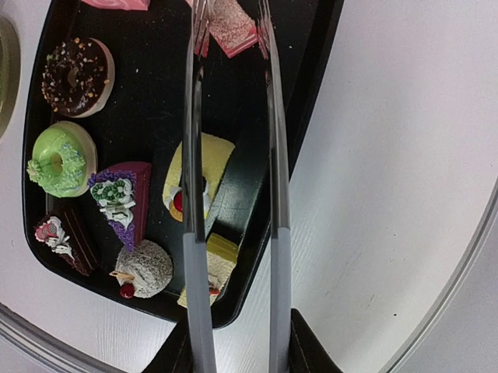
1. Please report the left/right offset of the dark slice seen at (69,231) from the gripper.
[A] left 0.16 meters
[B] right 0.16 meters
[A] left 0.16 meters
2. With depth held fixed, what translation aligns the gripper with the pink wedge seen at (231,27)?
[A] left 0.01 meters / down 0.11 meters
[B] left 0.01 meters / up 0.11 meters
[B] left 0.01 meters / up 0.11 meters
3. How far away from the fingertips is the purple slice seen at (128,190)?
[A] 0.19 meters
[B] 0.37 meters
[C] 0.13 meters
[D] 0.26 meters
[C] 0.13 meters
4. How far should the fingers shift up or down, in the wrist frame, to be in line with the black tray seen at (163,101)?
[A] down 0.06 meters
[B] up 0.06 meters
[B] up 0.06 meters
5. The yellow roll seen at (214,163) right of the gripper?
[A] No
[B] Yes
[A] No
6. how about the green doughnut seen at (58,159), up or down from the tool axis in the gripper cam?
[A] up
[B] down
[A] up
7. In this wrist-cam shot, is the yellow bar seen at (222,252) on the left or the right side of the fingers?
[A] left
[B] right
[A] left
